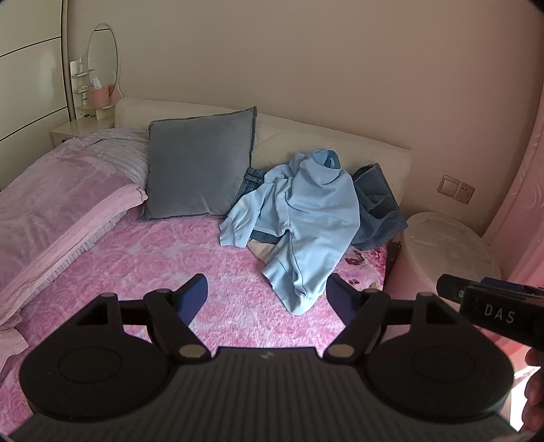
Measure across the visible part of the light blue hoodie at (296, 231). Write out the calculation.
Physical size ≈ 32.4 cm
Edge pixels: (265, 263), (351, 177)
Size in pixels = √((351 − 265)² + (263 − 177)²) = 122 px
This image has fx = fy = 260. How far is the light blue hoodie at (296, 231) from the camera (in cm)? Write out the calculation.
Distance from the camera = focal length × physical size / size in pixels = 260 × 32.4 / 122 = 69.0 cm
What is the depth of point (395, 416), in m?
0.037
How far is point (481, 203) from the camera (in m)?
0.776
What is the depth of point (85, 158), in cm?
63.5
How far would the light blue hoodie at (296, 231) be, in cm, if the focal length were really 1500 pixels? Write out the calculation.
Distance from the camera = focal length × physical size / size in pixels = 1500 × 32.4 / 122 = 398.4 cm
